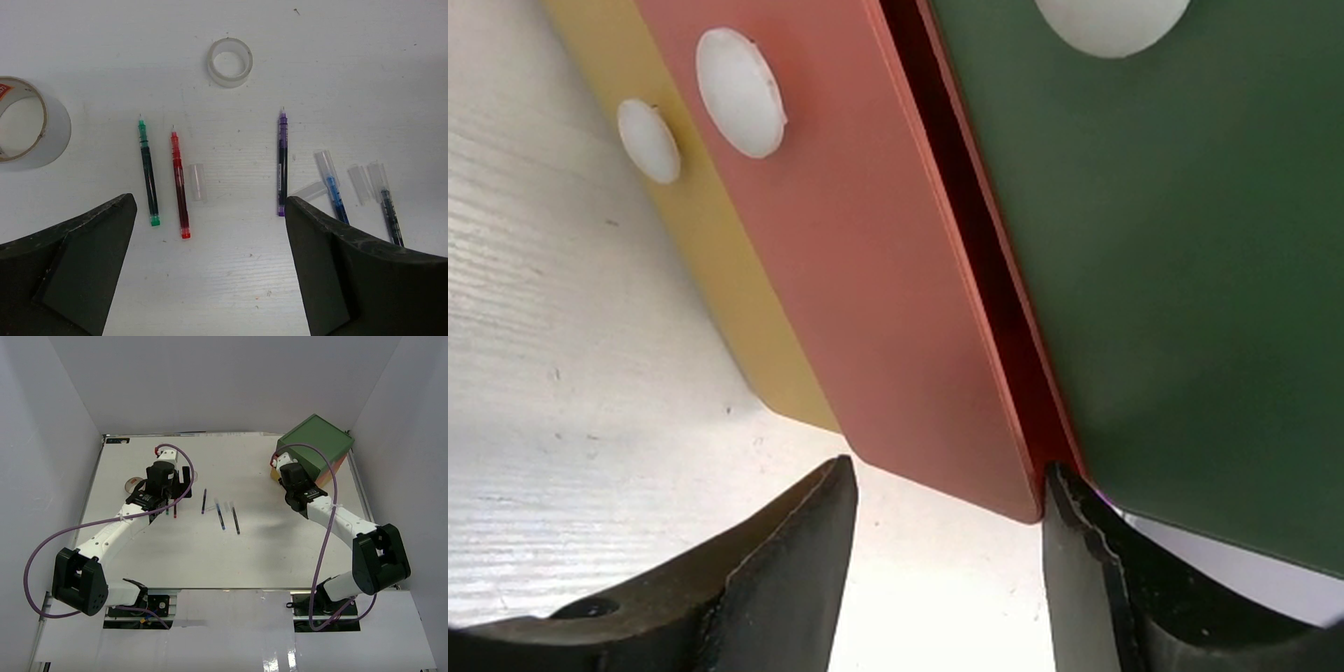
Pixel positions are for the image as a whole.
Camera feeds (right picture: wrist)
<question>how far left or right do the fingers have to go to be in line with the green drawer at pixel 1277,310
Use mm. A rough figure will do.</question>
<answer>right by 44</answer>
